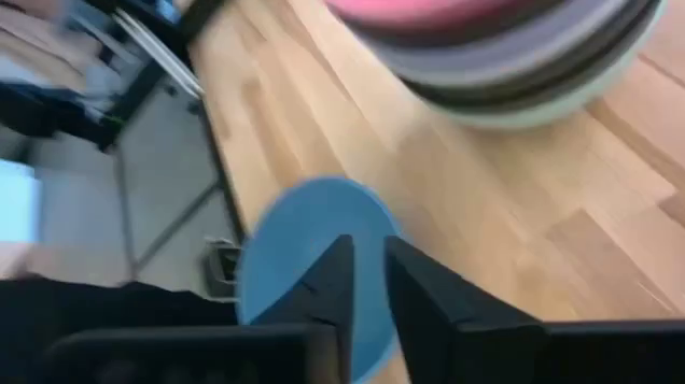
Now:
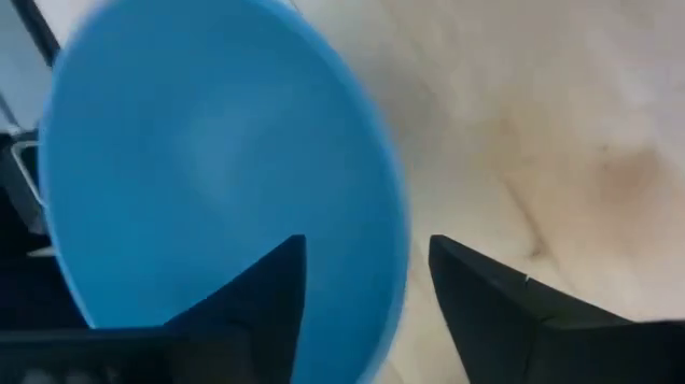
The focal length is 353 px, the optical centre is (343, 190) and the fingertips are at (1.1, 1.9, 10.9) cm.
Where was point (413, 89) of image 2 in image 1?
[427, 229]
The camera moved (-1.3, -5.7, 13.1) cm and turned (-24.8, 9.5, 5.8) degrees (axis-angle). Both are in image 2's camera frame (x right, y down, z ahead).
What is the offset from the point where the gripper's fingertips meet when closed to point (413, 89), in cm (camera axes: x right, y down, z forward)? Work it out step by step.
Same point in image 1: (427, 229)
Lens distortion: small
With the camera's turn undone = (427, 229) rotated by (24.8, -9.5, -5.8) degrees = (364, 67)
Shift in x = 364 - 413 = -49 px
Pixels from centre = 364 - 343 = 21 px
Depth = (focal length · move right - pixels from centre · move ahead) / shift = (353 · (-1.3) - 21 · 13.1) / (-49) = (-458.9 - 275.1) / (-49) = -734 / (-49) = 15.0 cm
Right of the camera = (x - centre x) · depth / focal length = (413 - 343) · 15.0 / 353 = 3.0 cm
Down from the camera = (y - centre y) · depth / focal length = (89 - 190) · 15.0 / 353 = -4.3 cm
Offset = (right, down, depth) - fingertips = (3.0, -4.3, 15.0) - (1.1, 1.9, 10.9) = (1.9, -6.2, 4.1) cm
Would the fingertips close on that exact spot? no
